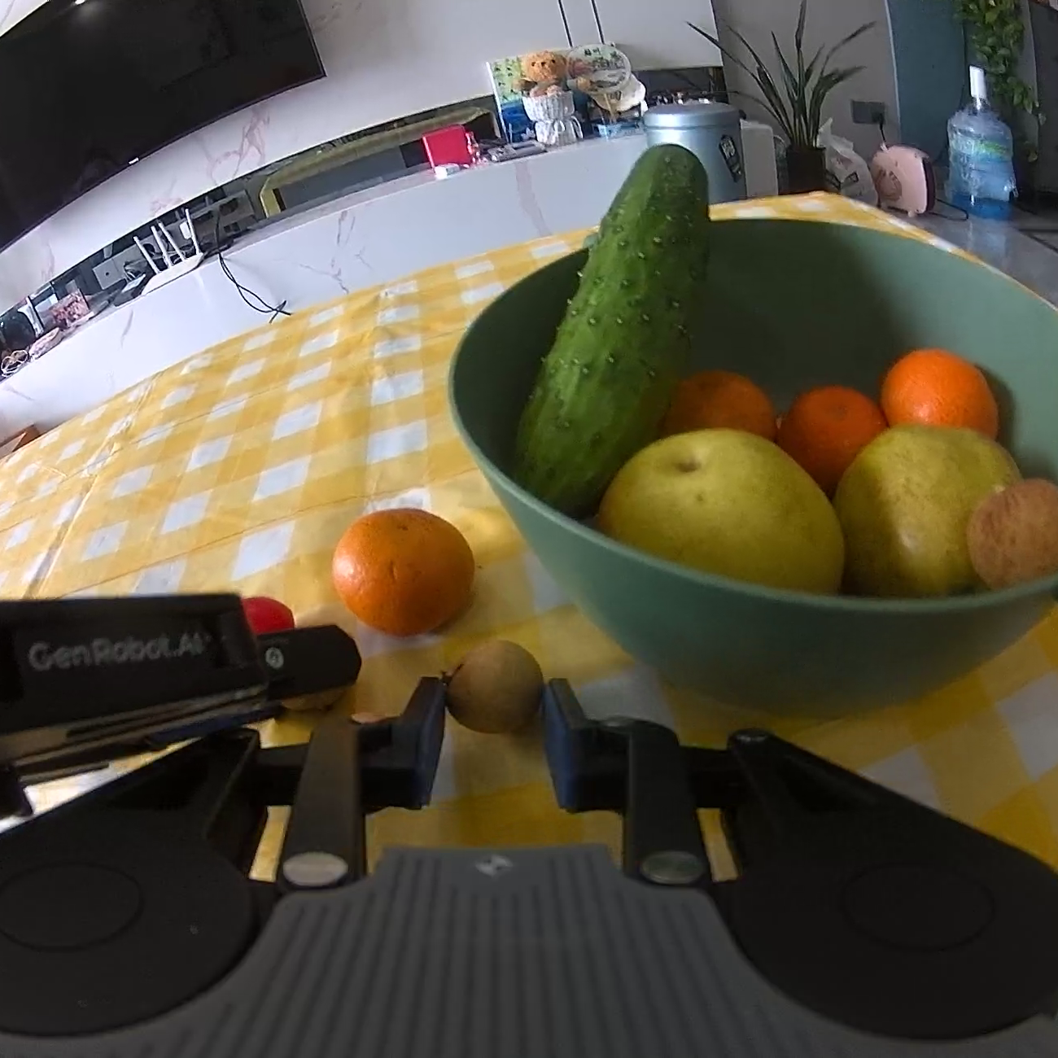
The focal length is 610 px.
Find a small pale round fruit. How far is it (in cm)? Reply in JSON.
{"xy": [493, 696], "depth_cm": 13.8}
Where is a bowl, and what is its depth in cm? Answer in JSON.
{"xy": [810, 303], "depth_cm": 20.9}
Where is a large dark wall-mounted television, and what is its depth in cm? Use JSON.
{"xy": [77, 104], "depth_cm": 109.0}
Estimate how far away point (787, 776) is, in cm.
7.9
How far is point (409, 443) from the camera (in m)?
0.29
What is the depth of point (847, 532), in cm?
13.9
